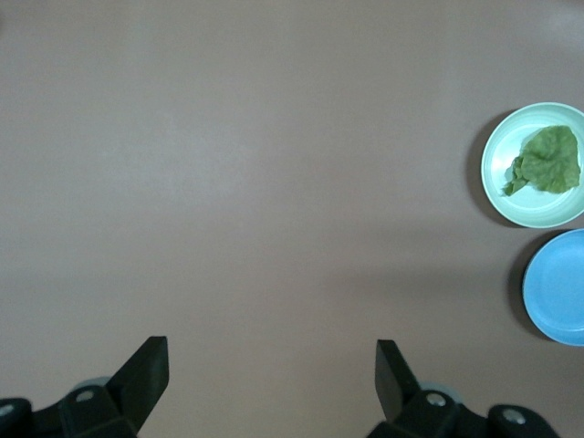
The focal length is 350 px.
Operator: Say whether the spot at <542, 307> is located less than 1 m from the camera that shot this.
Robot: Yes
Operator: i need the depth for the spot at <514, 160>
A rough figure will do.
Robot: 0.58 m
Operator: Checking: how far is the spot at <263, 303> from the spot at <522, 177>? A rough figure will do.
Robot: 0.48 m
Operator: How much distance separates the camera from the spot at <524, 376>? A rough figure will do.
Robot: 0.62 m
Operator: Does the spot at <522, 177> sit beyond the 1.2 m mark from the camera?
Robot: No
